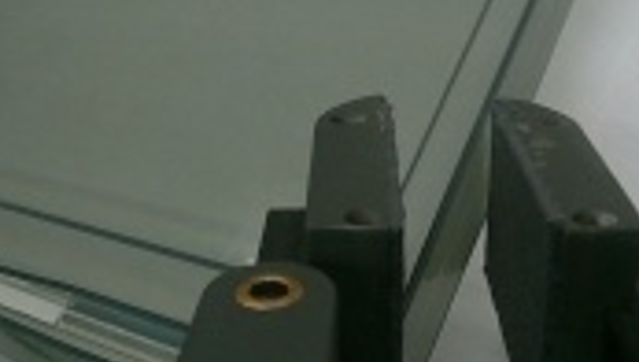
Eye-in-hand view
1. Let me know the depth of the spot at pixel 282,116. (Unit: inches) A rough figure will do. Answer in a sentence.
The spot at pixel 282,116 appears at a camera distance of 7 inches.
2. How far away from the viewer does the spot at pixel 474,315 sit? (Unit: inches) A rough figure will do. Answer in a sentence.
The spot at pixel 474,315 appears at a camera distance of 5 inches.
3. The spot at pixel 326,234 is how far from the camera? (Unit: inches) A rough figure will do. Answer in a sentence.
The camera is separated from the spot at pixel 326,234 by 3 inches.
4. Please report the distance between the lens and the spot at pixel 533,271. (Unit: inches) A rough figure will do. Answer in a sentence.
From the lens, the spot at pixel 533,271 is about 3 inches away.
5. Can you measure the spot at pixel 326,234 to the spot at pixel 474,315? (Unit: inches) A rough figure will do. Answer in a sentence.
The actual distance between the spot at pixel 326,234 and the spot at pixel 474,315 is close to 2 inches.
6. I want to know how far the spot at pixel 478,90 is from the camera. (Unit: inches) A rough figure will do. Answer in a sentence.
The z-distance from the camera to the spot at pixel 478,90 is 6 inches.
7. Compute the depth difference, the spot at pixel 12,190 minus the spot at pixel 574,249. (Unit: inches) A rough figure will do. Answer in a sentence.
Along the optical axis, the spot at pixel 12,190 is offset behind the spot at pixel 574,249 by 5 inches.
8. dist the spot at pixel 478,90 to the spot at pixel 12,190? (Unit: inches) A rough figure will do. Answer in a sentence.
A straight line from the spot at pixel 478,90 to the spot at pixel 12,190 would be 4 inches long.
